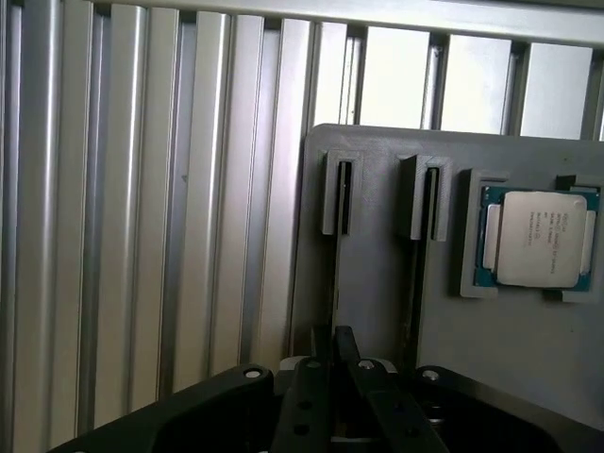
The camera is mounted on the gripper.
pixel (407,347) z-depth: 17 centimetres
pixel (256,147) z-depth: 18 centimetres
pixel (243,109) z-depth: 18 centimetres
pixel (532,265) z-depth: 16 centimetres
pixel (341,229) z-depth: 15 centimetres
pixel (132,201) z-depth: 18 centimetres
